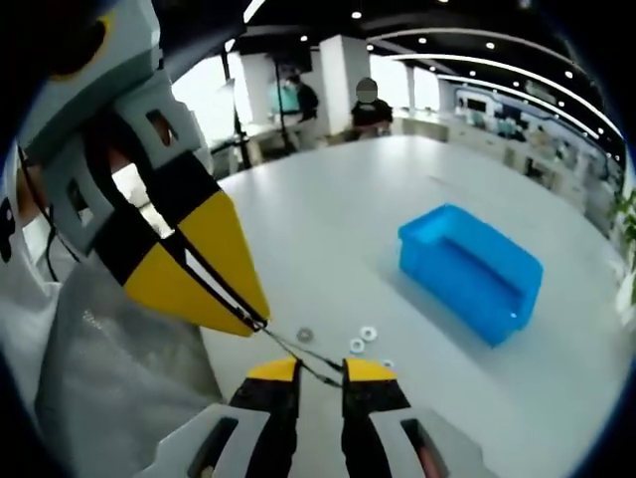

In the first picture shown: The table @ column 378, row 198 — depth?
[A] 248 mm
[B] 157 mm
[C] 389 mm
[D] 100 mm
C
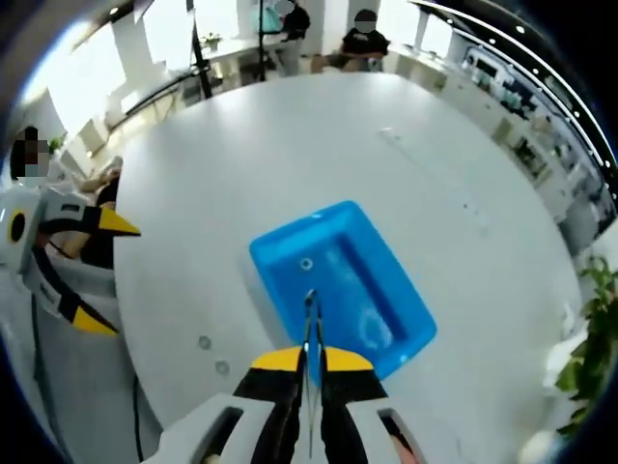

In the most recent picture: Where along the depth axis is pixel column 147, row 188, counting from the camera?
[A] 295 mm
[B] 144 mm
A
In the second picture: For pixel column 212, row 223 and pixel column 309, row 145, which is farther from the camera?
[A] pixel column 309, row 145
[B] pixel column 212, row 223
A
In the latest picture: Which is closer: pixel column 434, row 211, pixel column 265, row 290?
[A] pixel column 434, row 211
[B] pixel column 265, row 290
B
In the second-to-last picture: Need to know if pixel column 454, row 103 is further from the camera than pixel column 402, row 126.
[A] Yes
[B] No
A
